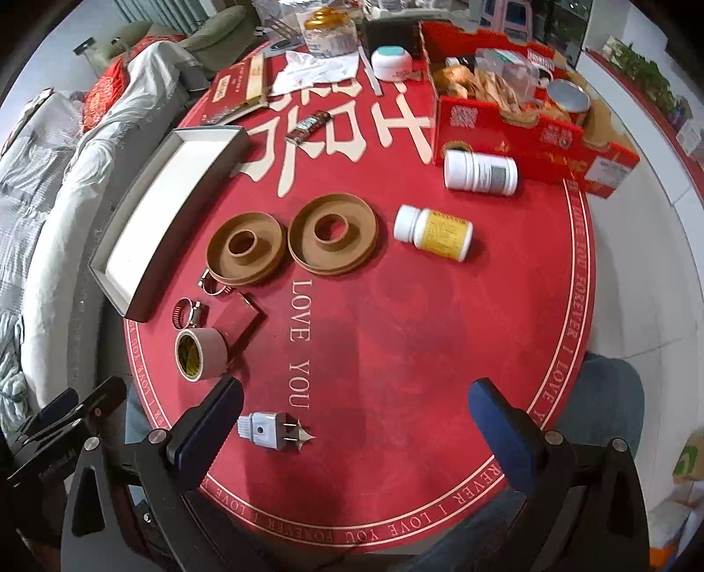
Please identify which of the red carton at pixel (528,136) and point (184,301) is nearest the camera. The red carton at pixel (528,136) is closest.
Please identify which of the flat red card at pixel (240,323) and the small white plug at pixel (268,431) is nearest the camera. The small white plug is closest.
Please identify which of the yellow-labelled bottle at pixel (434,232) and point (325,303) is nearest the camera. The yellow-labelled bottle at pixel (434,232) is closest.
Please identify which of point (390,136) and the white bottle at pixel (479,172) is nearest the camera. The white bottle at pixel (479,172) is closest.
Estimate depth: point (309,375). Depth: 22.0 cm.
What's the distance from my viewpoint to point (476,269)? Point (476,269) sits about 22.2 cm away.
